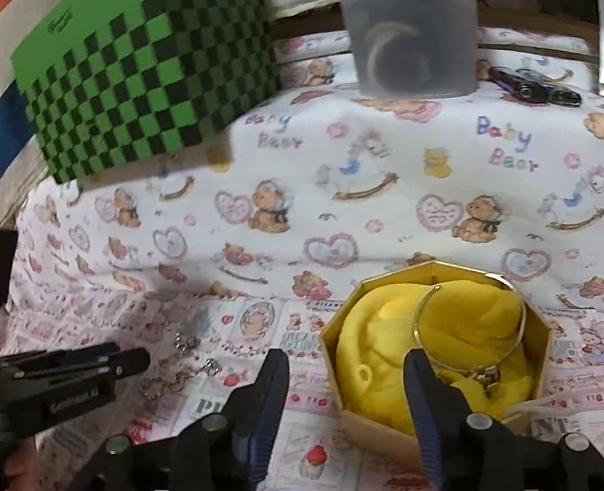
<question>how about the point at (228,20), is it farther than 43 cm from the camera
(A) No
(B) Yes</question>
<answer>A</answer>
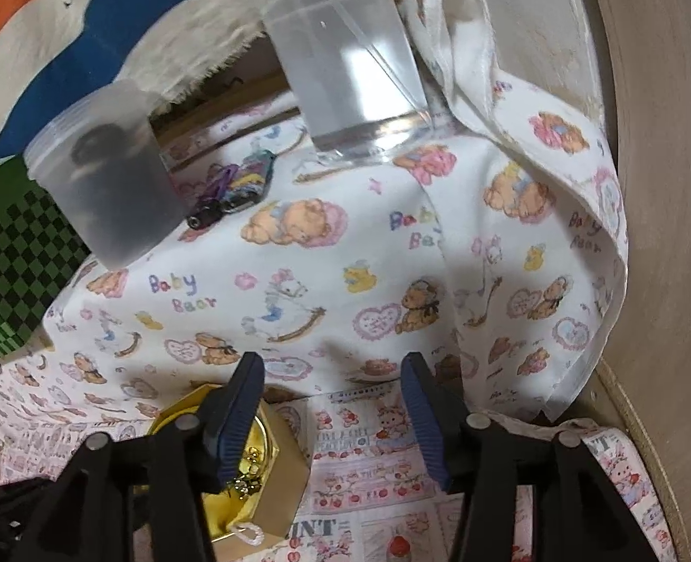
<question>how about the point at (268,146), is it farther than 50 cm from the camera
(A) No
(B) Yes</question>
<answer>A</answer>
